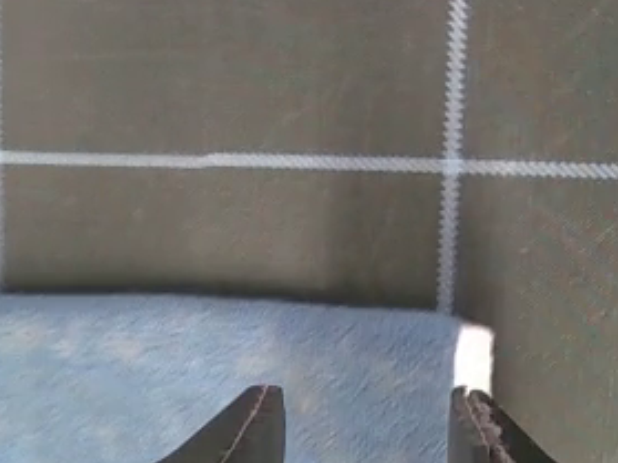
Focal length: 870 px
The camera depth at the spot at [25, 275] is 21.2 centimetres.
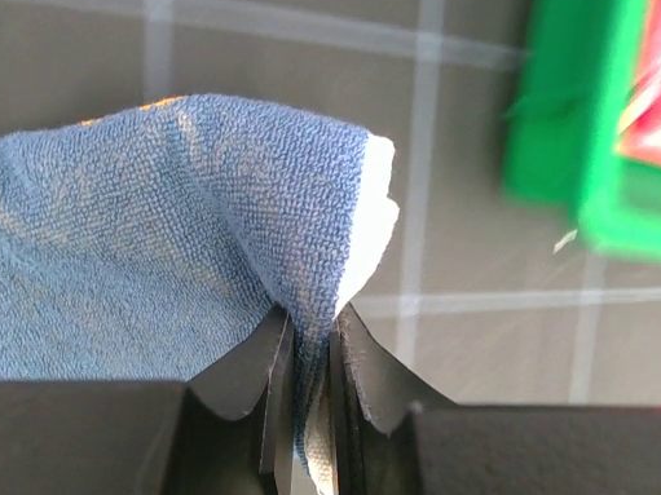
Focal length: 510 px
The camera depth at the spot at [606, 163] is 16.5 centimetres.
